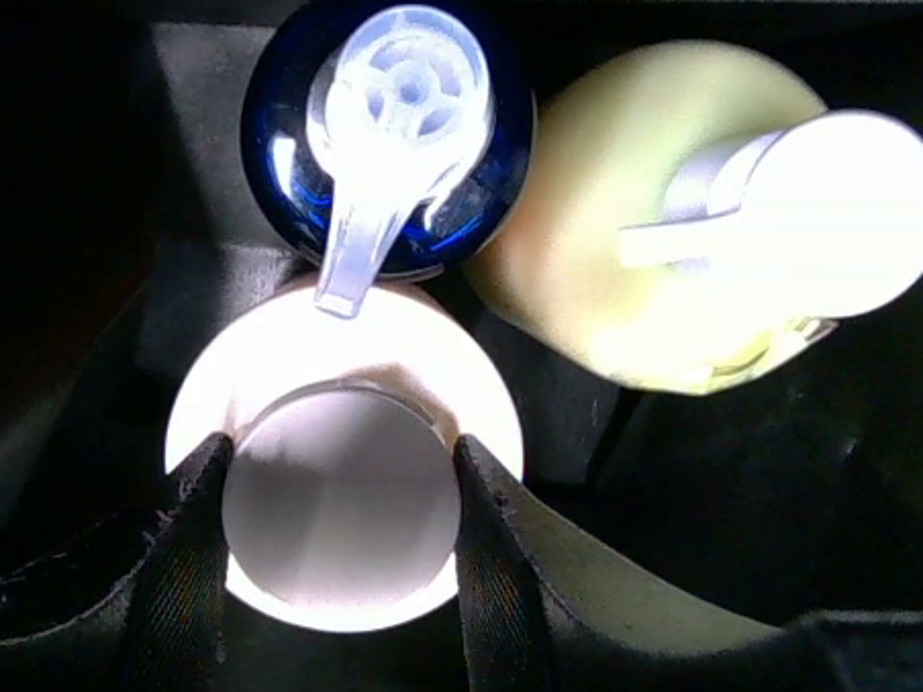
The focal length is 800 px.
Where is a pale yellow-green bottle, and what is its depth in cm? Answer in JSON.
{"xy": [705, 217], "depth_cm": 12.3}
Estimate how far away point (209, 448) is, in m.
0.133
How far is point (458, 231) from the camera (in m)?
0.145
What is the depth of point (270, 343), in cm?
14.8
